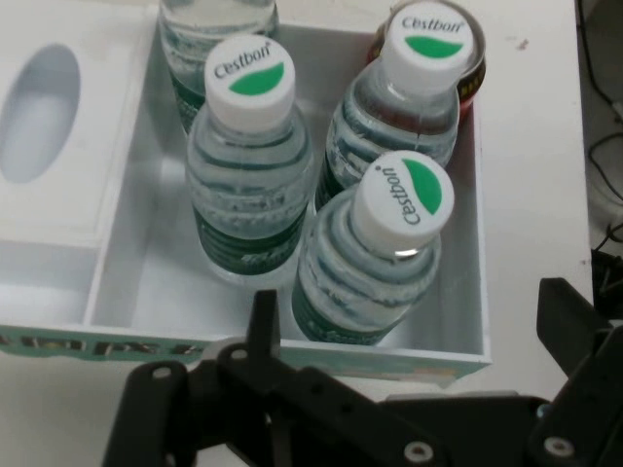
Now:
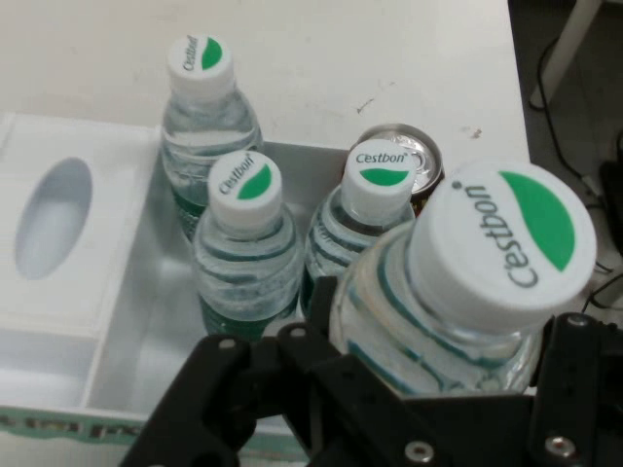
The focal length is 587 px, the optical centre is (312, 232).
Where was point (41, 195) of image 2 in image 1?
[22, 87]
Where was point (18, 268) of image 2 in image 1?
[1, 168]
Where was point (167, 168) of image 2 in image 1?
[167, 53]
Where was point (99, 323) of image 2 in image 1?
[97, 232]
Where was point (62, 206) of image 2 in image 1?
[48, 99]
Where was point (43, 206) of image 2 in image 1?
[25, 101]
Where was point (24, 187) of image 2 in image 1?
[3, 75]
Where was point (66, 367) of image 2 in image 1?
[63, 278]
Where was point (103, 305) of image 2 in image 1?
[100, 212]
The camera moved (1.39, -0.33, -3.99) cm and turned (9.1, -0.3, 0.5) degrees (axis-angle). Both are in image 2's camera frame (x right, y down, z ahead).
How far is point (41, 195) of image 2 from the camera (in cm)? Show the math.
Match in image 1: (22, 87)
Lens distortion: small
With the camera's turn undone = (22, 87) rotated by (-9.1, 0.3, -0.5) degrees = (32, 186)
Disparity in x = 32 - 41 = -9 px, too small to triangulate
Depth by eye ≈ 38.9 cm
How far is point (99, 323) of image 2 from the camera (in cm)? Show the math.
Match in image 1: (97, 232)
Lens distortion: small
With the camera's turn undone = (97, 232) rotated by (-9.1, 0.3, -0.5) degrees = (98, 328)
Disparity in y = 328 - 323 = 5 px, too small to triangulate
Depth by eye ≈ 33.2 cm
